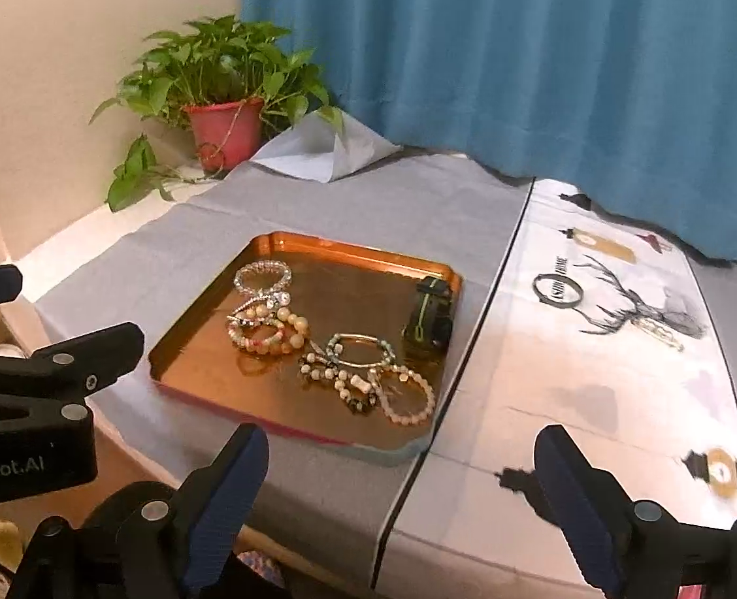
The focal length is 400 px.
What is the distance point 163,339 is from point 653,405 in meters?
0.464

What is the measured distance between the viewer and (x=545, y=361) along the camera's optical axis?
350mm

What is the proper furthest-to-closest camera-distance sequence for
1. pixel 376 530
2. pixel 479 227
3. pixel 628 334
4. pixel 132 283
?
pixel 479 227 > pixel 132 283 > pixel 628 334 > pixel 376 530

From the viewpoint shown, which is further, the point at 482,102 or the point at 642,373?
the point at 482,102

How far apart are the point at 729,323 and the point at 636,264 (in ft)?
0.586

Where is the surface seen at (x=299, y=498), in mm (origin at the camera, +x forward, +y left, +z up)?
(247, 49, -134)

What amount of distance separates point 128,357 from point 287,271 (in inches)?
12.57

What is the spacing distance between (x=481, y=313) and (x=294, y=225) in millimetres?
283

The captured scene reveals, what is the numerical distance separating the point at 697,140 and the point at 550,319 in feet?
1.484

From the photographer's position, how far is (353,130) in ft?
2.172

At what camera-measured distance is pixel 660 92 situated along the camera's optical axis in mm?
451

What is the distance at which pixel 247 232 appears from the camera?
20.64 inches

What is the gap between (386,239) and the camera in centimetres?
51.8

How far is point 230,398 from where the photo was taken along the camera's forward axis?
30.8 cm

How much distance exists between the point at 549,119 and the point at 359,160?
35.3 centimetres

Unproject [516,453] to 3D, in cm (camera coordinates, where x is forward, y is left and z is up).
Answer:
(27.2, -11.0, -11.6)

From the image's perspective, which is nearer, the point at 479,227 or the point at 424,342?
the point at 424,342

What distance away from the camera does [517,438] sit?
0.928 ft

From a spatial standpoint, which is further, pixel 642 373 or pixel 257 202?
pixel 257 202

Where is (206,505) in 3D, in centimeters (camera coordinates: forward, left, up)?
(7.3, 3.6, -4.4)

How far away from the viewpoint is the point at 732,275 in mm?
518

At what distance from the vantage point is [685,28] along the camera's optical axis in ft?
1.204

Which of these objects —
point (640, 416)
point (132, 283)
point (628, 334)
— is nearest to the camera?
point (640, 416)
